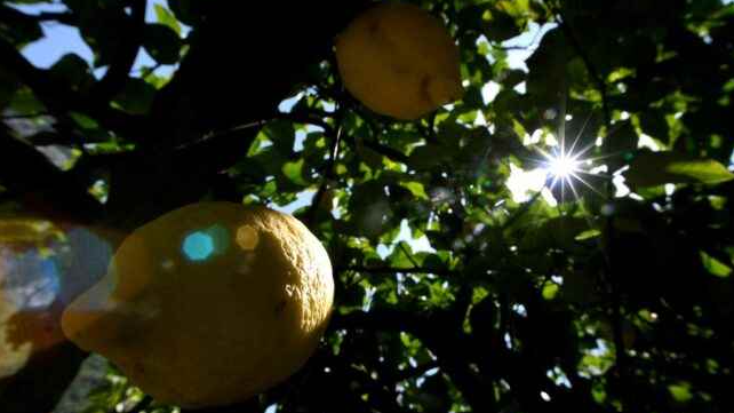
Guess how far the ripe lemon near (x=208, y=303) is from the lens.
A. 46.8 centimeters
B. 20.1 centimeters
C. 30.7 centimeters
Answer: B
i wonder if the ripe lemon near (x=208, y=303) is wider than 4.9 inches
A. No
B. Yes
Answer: A
